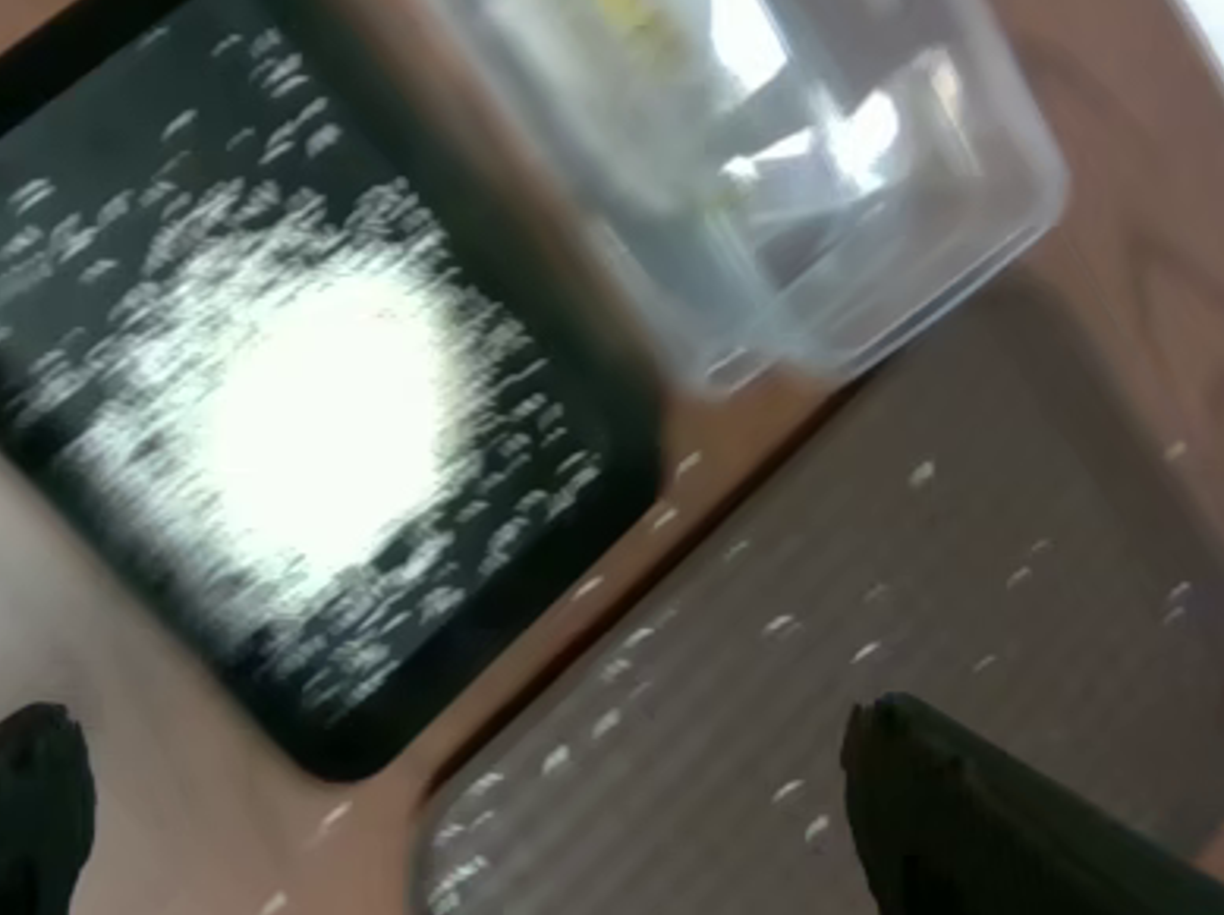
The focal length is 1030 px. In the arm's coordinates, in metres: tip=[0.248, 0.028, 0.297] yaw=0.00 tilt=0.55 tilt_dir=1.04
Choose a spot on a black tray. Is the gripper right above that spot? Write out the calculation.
Black tray: pixel (64, 246)
Going straight down, the gripper lands at: (217, 491)
Gap right in the picture ~ -0.056 m
Gap up in the picture ~ 0.089 m
Picture right, in the arm's axes = (cos(yaw), sin(yaw)) = (cos(0.00), sin(0.00)) = (1.000, 0.000)
Picture up, in the arm's axes = (-sin(yaw), cos(yaw)) = (0.000, 1.000)
Move = gap right * picture right + gap up * picture up = -0.056 * (1.000, 0.000) + 0.089 * (0.000, 1.000) = (-0.056, 0.089) m
Target = tip + move = (0.248, 0.028) + (-0.056, 0.089) = (0.192, 0.117) m
Distance to move = sqrt((-0.056)**2 + 0.089**2) = 0.105 m
Lined up (within 0.02 m)? 0.105 >= 0.02, so no
